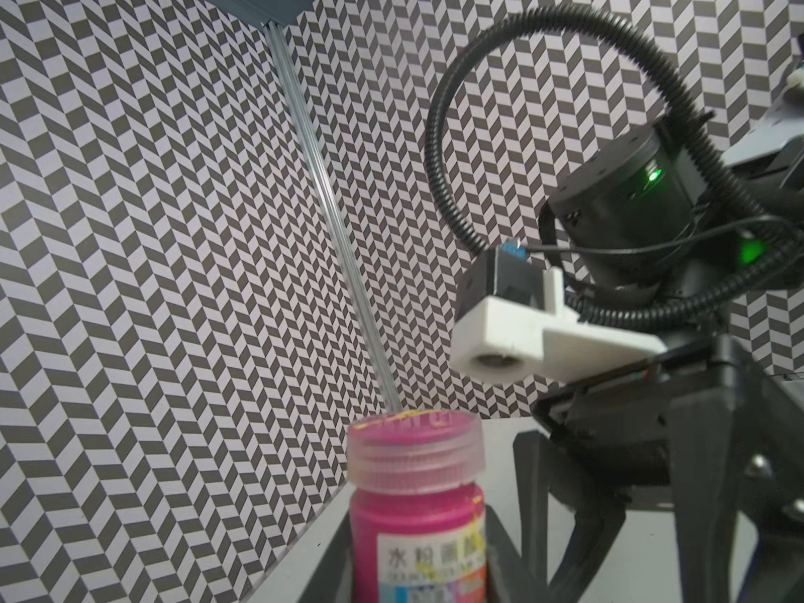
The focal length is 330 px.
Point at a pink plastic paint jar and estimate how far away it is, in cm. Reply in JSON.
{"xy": [404, 442], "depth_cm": 7.3}
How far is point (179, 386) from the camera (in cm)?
48.0
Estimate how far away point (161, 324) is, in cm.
47.3
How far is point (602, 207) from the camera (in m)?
0.174
